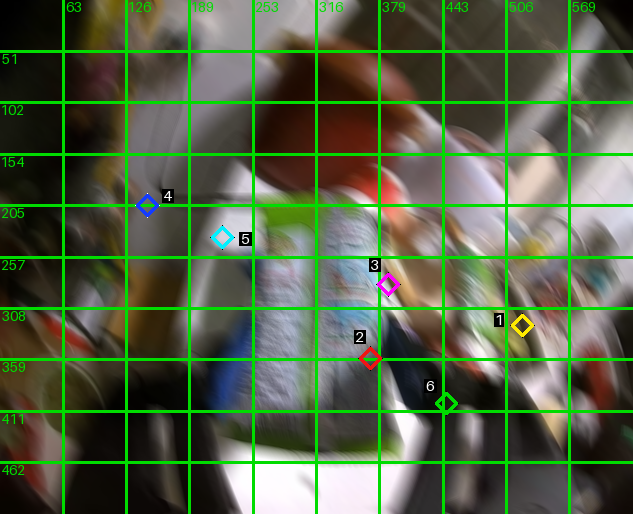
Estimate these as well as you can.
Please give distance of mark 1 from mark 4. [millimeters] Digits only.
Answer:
1404
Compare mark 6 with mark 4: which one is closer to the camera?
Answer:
mark 6
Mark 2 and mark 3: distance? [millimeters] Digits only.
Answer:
165
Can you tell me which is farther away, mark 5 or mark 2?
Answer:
mark 5
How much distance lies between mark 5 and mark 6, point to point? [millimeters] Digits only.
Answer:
224
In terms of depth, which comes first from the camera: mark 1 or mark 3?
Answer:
mark 3
